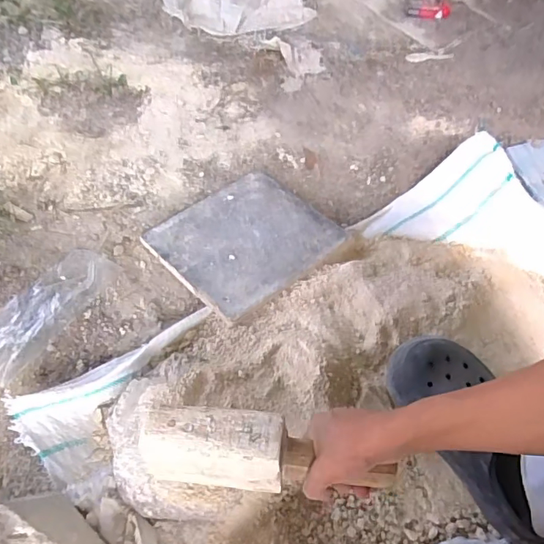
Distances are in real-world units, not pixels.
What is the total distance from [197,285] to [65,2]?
0.853m

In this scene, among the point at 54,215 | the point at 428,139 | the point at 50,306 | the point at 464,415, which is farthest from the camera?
the point at 428,139

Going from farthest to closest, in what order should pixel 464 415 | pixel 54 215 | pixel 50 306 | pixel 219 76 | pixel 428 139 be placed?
pixel 219 76, pixel 428 139, pixel 54 215, pixel 50 306, pixel 464 415

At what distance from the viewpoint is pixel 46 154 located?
2.980 ft

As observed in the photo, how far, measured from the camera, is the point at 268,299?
0.705 metres

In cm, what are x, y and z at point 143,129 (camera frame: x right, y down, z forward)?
(-24.3, -26.7, 96.4)

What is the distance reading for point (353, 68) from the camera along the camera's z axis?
1.092m

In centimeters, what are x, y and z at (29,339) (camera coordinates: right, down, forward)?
(-33.6, 9.5, 68.1)

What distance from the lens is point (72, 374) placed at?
65.9cm

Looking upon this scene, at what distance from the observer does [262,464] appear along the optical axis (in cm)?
44.7

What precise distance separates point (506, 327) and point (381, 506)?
11.78 inches

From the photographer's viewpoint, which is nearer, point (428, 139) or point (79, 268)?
point (79, 268)

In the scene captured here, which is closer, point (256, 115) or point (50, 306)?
point (50, 306)

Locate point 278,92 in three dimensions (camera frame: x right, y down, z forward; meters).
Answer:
(0.015, -0.360, 1.029)

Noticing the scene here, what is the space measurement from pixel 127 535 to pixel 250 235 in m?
0.455

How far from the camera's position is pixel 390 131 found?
38.29 inches

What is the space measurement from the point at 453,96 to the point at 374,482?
0.846 metres

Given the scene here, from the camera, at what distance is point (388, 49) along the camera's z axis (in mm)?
1138

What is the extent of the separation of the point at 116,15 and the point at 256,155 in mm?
532

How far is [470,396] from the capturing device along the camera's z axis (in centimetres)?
38.6

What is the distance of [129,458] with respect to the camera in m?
0.545

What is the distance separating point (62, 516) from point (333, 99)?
873 mm

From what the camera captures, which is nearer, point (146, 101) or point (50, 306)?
point (50, 306)
